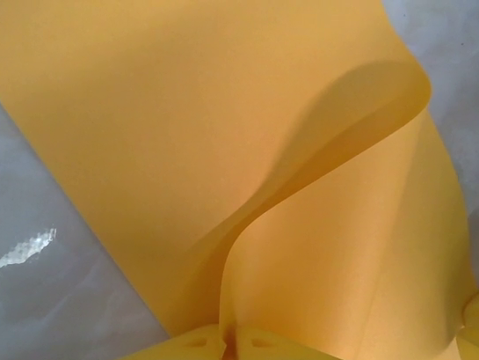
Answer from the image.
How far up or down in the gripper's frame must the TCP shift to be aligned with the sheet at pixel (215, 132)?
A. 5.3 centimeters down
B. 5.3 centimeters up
B.
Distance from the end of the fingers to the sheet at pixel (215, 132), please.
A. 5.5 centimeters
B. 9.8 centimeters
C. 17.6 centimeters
A.
